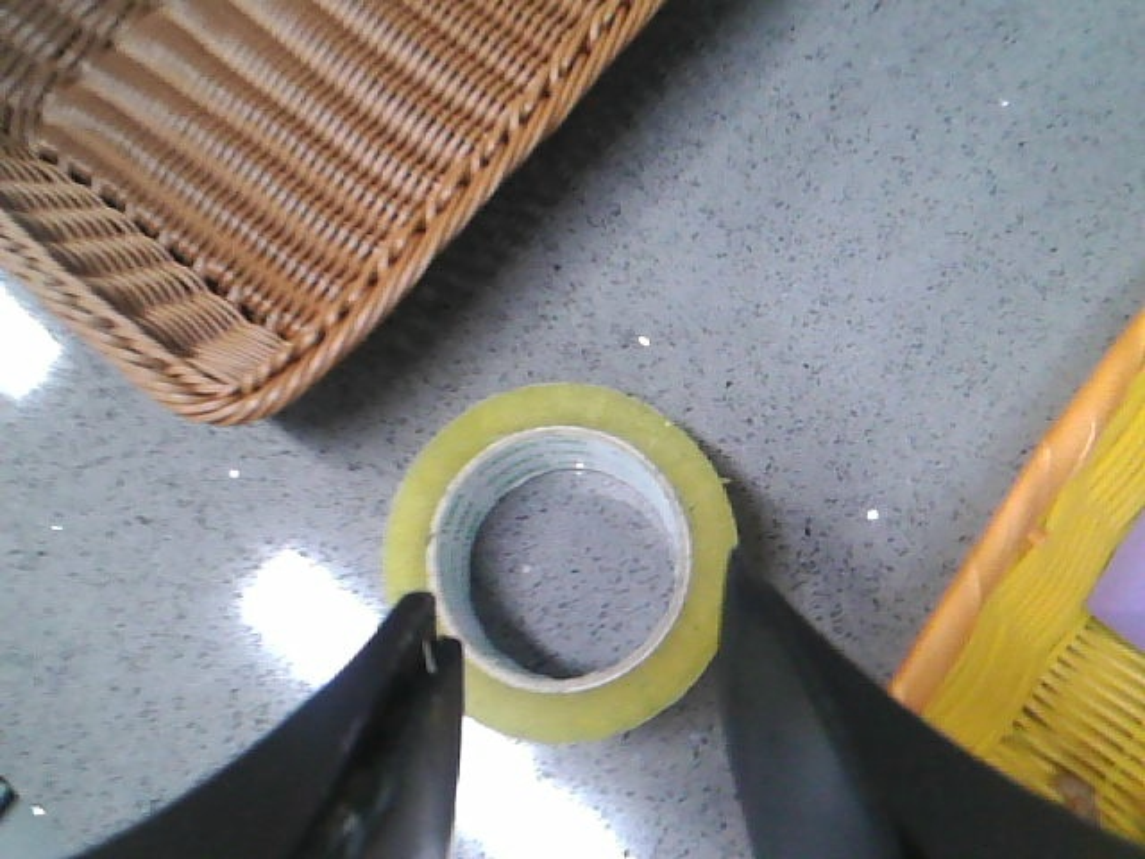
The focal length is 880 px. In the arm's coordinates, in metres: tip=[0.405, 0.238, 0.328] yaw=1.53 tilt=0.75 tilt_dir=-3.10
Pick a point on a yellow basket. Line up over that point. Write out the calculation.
Yellow basket: at (1011, 670)
Going straight down, the gripper lands at: (630, 716)
Gap right in the image ≈ 0.113 m
Gap up in the image ≈ 0.013 m
Image right, in the arm's axes = (cos(yaw), sin(yaw)) = (cos(1.53), sin(1.53)) = (0.041, 0.999)
Image up, in the arm's axes = (-sin(yaw), cos(yaw)) = (-0.999, 0.041)
Move = gap right × image right + gap up × image up = 0.113 × (0.041, 0.999) + 0.013 × (-0.999, 0.041) = (-0.008, 0.113) m
Target = tip + move = (0.405, 0.238) + (-0.008, 0.113) = (0.397, 0.351) m
Length of the move = √((-0.008)² + 0.113²) = 0.113 m
Lined up to begin with (within 0.02 m)? 0.113 ≥ 0.02, so no
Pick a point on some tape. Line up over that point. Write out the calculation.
Tape: at (526, 433)
Going straight down, the gripper lands at: (630, 716)
Gap right in the image ≈ -0.030 m
Gap up in the image ≈ 0.086 m
Image right, in the arm's axes = (cos(yaw), sin(yaw)) = (cos(1.53), sin(1.53)) = (0.041, 0.999)
Image up, in the arm's axes = (-sin(yaw), cos(yaw)) = (-0.999, 0.041)
Move = gap right × image right + gap up × image up = -0.030 × (0.041, 0.999) + 0.086 × (-0.999, 0.041) = (-0.087, -0.026) m
Target = tip + move = (0.405, 0.238) + (-0.087, -0.026) = (0.318, 0.212) m
Length of the move = √((-0.087)² + (-0.026)²) = 0.091 m
Lined up to begin with (within 0.02 m)? 0.091 ≥ 0.02, so no
